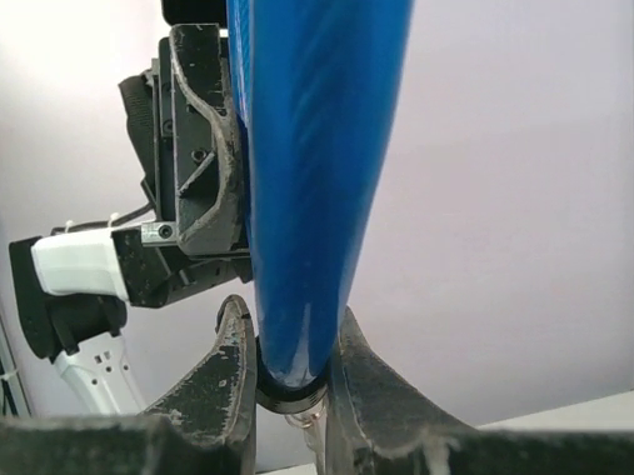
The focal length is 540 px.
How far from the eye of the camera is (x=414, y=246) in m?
0.842

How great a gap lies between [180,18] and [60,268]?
0.293 metres

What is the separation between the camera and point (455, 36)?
30.91 inches

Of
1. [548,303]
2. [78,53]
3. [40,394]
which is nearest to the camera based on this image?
[78,53]

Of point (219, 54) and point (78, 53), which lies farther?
point (78, 53)

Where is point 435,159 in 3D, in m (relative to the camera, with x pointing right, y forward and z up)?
(0.178, 0.819, 0.117)

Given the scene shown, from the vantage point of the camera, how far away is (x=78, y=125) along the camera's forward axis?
2.365ft

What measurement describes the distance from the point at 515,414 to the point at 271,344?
95.4 centimetres

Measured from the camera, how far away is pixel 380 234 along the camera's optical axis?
2.724ft

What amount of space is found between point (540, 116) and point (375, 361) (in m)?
0.825

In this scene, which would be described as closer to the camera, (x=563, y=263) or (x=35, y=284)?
(x=35, y=284)

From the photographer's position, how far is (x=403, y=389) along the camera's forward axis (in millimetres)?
88

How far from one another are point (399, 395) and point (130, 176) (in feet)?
2.370

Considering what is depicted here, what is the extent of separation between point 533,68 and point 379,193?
0.960 feet

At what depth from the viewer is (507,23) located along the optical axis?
0.792 metres

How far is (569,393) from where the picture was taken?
0.938 m

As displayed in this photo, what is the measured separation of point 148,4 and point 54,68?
0.149 metres

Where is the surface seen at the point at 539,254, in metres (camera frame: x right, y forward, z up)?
(0.358, 0.876, -0.028)

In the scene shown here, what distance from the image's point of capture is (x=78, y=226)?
1.603 feet

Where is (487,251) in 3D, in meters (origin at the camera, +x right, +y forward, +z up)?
(0.269, 0.862, -0.023)

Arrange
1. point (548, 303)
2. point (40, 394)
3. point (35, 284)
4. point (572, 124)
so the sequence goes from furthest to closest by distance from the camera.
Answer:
1. point (548, 303)
2. point (572, 124)
3. point (40, 394)
4. point (35, 284)

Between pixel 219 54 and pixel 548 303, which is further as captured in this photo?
pixel 548 303

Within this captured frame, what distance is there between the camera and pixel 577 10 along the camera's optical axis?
2.635 ft
